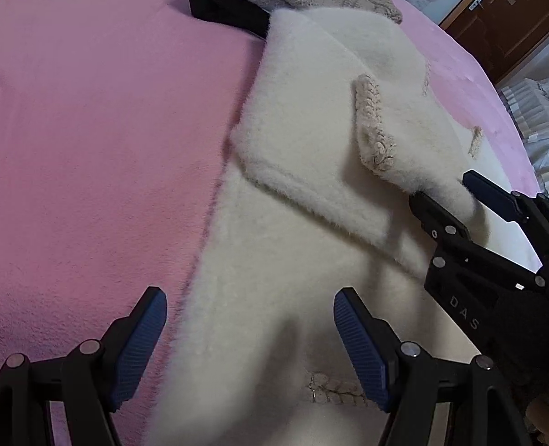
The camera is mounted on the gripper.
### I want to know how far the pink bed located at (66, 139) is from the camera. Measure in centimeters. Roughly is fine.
14cm.

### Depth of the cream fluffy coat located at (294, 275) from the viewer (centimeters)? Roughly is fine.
16cm.

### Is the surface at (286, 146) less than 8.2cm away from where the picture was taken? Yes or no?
No.

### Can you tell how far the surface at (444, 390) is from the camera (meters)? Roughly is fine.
0.06m.

